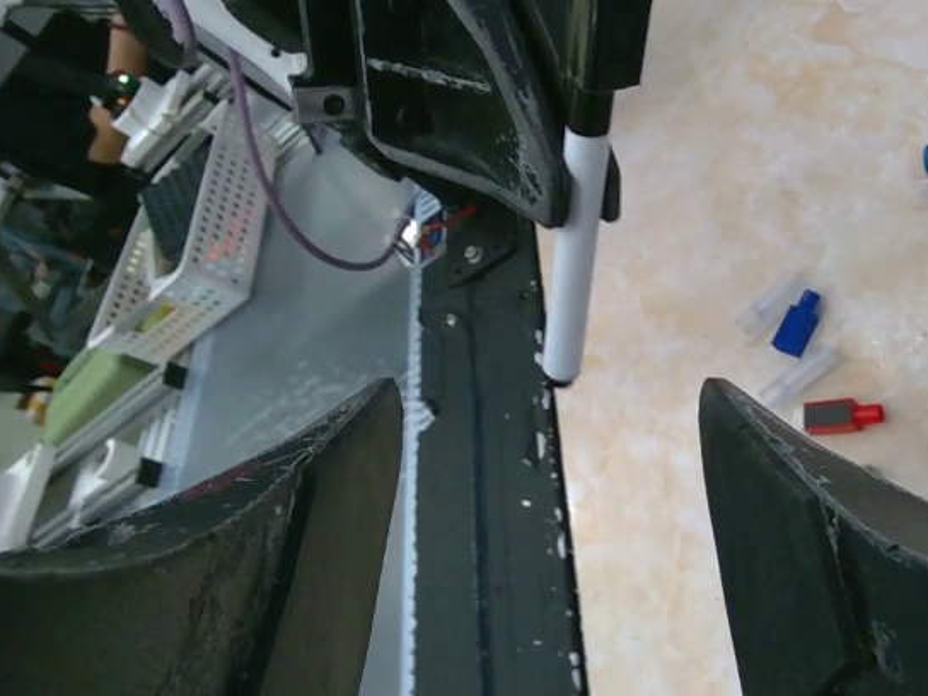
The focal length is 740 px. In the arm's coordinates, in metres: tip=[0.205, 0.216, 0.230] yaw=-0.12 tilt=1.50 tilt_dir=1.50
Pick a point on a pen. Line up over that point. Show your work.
Pen: pixel (577, 261)
Spot straight below the gripper: (892, 598)
Error right in the picture: about 0.007 m, ignoring height (the point only appears left of the landing spot because of the viewpoint)
Error up in the picture: about 0.030 m
Picture right, in the arm's axes = (cos(yaw), sin(yaw)) = (cos(-0.12), sin(-0.12)) = (0.993, -0.120)
Picture up, in the arm's axes = (-sin(yaw), cos(yaw)) = (0.120, 0.993)
Move = error right * picture right + error up * picture up = 0.007 * (0.993, -0.120) + 0.030 * (0.120, 0.993) = (0.011, 0.029) m
Goal = tip + move = (0.205, 0.216) + (0.011, 0.029) = (0.216, 0.245) m
Distance to move = sqrt(0.011^2 + 0.029^2) = 0.031 m
Already lined up (within 0.02 m)? 0.031 >= 0.02, so no
